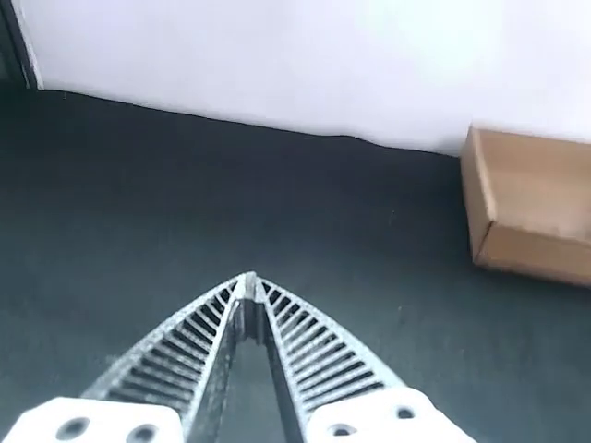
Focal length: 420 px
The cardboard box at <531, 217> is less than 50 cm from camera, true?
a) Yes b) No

a

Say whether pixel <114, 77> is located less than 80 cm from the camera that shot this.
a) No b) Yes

b

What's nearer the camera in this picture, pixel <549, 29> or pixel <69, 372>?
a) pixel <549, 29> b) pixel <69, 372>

b

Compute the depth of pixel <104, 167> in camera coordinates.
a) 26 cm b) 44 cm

b

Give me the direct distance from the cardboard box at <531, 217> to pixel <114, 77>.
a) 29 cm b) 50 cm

b

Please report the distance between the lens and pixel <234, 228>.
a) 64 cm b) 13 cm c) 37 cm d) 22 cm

c

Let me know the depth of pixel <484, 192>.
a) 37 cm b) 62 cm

a

